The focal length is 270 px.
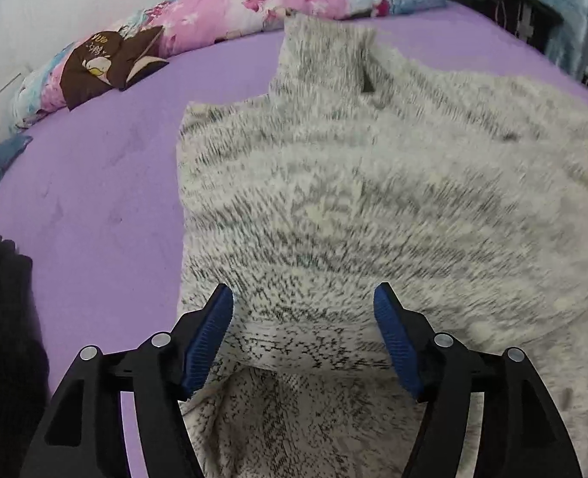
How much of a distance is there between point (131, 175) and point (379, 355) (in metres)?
0.34

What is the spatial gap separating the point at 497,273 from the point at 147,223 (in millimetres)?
281

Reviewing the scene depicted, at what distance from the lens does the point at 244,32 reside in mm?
558

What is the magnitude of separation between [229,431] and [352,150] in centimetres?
18.7

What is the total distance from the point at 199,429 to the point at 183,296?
0.08 meters

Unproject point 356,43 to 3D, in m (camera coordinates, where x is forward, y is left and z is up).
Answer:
(0.224, -0.065, 0.208)

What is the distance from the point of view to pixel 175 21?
1.804 feet

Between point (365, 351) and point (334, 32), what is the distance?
0.32 meters

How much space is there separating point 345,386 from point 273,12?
2.588 feet

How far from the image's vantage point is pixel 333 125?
20.8 cm

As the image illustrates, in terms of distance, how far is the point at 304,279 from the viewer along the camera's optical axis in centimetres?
13.2

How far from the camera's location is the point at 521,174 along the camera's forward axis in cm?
13.2

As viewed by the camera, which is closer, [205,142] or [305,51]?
[205,142]

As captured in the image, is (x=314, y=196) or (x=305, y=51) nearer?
(x=314, y=196)

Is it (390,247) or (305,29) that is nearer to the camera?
(390,247)

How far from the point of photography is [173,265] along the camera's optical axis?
0.648 ft

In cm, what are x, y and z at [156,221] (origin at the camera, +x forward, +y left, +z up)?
(22.9, 13.0, 1.5)

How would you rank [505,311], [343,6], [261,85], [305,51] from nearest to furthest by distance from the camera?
[505,311] < [305,51] < [261,85] < [343,6]

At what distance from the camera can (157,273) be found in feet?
0.65

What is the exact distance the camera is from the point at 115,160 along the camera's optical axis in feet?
1.11

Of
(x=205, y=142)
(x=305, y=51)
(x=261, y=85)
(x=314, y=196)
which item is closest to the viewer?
(x=314, y=196)

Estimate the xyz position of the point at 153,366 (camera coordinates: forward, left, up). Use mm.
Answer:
(65, 42, -38)

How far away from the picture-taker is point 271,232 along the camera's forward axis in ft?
0.48
